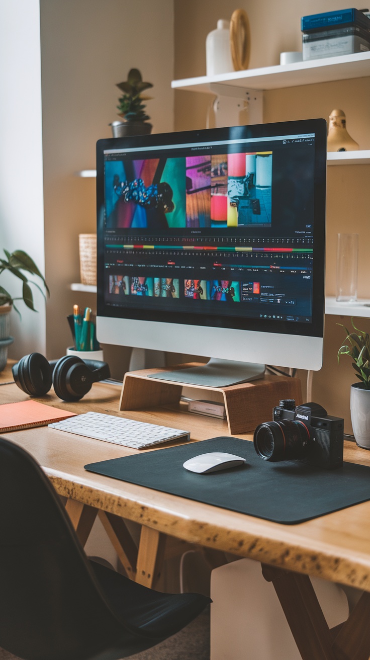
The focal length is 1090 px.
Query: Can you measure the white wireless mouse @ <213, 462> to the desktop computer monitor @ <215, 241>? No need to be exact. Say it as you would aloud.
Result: Fifty-three centimetres
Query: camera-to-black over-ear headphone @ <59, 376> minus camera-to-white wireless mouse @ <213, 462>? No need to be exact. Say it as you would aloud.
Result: Fifty centimetres
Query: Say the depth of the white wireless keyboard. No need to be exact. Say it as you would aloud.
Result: Two hundred eight centimetres
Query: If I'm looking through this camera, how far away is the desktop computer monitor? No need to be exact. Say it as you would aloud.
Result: Two hundred nineteen centimetres
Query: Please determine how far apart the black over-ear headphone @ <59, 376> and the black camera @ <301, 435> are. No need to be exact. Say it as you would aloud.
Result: Sixty-six centimetres
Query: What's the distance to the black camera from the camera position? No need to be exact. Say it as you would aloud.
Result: One hundred eighty-eight centimetres
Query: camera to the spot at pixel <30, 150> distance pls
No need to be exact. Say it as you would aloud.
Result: Two hundred seventy-seven centimetres
